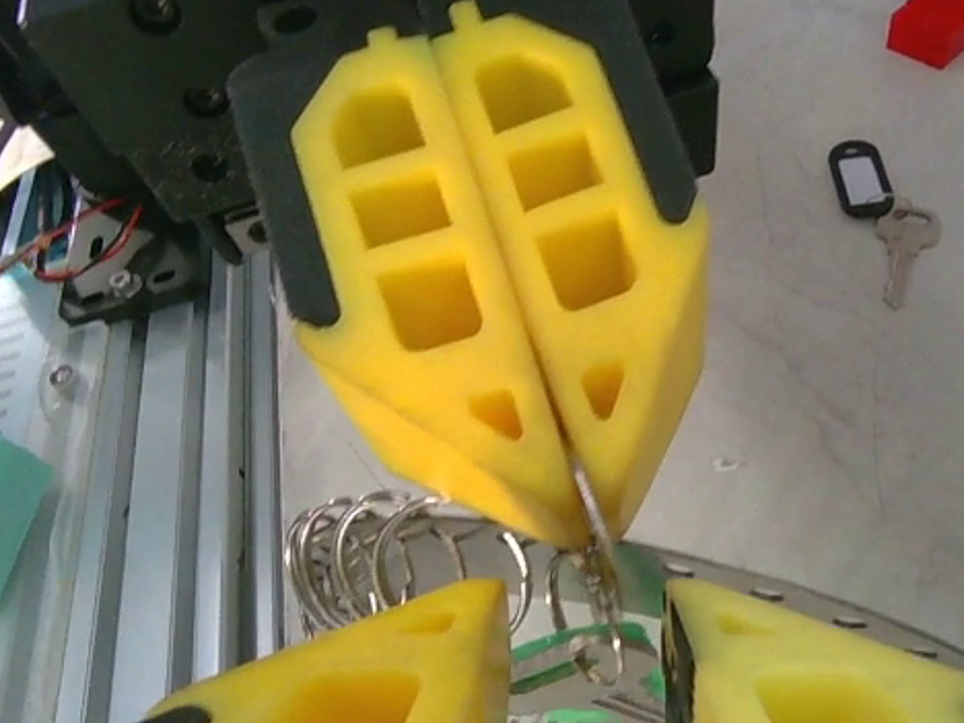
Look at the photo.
Vertical direction in the photo, the black-headed silver key to the red block at (938, 25): up.
To line up with the gripper, the red block at (938, 25) must be moved to the left in this image.
The gripper backs away from the black-headed silver key by moving to the left.
